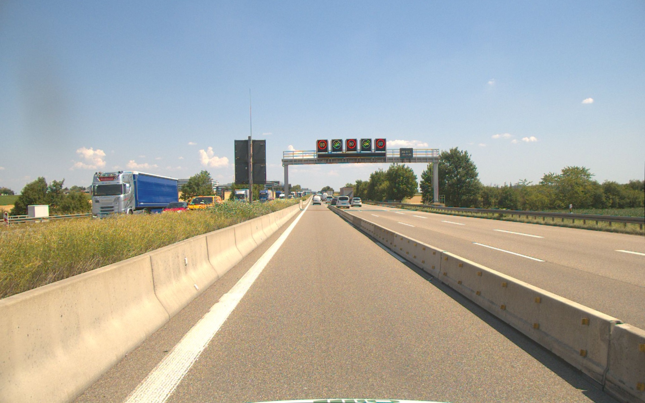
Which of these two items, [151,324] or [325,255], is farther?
[325,255]

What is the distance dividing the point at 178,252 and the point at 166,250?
42 cm

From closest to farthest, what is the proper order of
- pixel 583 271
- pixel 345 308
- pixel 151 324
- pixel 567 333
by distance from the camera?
pixel 567 333 < pixel 151 324 < pixel 345 308 < pixel 583 271

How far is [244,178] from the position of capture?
31.6 metres

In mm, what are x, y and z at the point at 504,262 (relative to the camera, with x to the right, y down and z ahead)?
(4436, 1539, 13615)

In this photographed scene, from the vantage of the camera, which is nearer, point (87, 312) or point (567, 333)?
point (87, 312)

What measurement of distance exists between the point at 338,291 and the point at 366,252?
7.06 metres

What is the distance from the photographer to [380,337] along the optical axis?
6133 mm

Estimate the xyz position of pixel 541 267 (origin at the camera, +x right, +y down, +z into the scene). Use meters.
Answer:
(4.94, 1.53, 12.57)

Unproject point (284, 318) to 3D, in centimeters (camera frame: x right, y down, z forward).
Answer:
(-56, 148, 703)

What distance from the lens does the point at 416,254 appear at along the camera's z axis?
1281 cm

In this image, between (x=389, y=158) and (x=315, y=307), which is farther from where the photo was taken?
(x=389, y=158)

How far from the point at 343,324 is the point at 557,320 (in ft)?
8.02

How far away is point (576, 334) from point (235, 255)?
354 inches

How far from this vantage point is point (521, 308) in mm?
6492

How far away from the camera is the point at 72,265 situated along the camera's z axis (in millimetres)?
6083

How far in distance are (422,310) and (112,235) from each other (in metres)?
4.30

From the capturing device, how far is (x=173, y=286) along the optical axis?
7552 millimetres

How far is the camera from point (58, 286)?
4.44m

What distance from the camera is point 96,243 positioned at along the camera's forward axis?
6.97 metres

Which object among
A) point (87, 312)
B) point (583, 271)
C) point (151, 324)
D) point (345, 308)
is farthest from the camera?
point (583, 271)

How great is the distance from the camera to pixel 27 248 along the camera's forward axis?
19.2 ft

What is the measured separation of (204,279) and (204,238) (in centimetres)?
106
